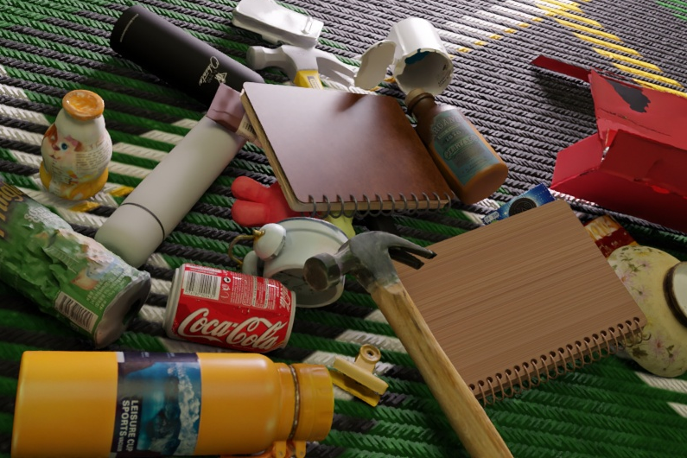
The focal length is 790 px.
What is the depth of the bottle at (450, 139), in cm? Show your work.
Edge pixels: (413, 89), (491, 194)
Real size across the line of sight ≈ 15.7 cm
Size in pixels = √((491 - 413)² + (194 - 89)²) = 131 px
Depth = focal length × real size / size in pixels = 790 × 15.7 / 131 = 94.7 cm
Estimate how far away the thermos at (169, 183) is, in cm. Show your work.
Edge pixels: (222, 125), (114, 253)
Real size across the line of sight ≈ 16.4 cm
Size in pixels = √((222 - 114)² + (253 - 125)²) = 167 px
Depth = focal length × real size / size in pixels = 790 × 16.4 / 167 = 77.6 cm
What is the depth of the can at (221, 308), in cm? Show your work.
Edge pixels: (168, 298), (293, 321)
Real size across the line of sight ≈ 11.0 cm
Size in pixels = √((293 - 168)² + (321 - 298)²) = 127 px
Depth = focal length × real size / size in pixels = 790 × 11.0 / 127 = 68.4 cm
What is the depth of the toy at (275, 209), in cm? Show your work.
Edge pixels: (231, 207), (351, 219)
Real size across the line of sight ≈ 12.3 cm
Size in pixels = √((351 - 231)² + (219 - 207)²) = 121 px
Depth = focal length × real size / size in pixels = 790 × 12.3 / 121 = 80.3 cm
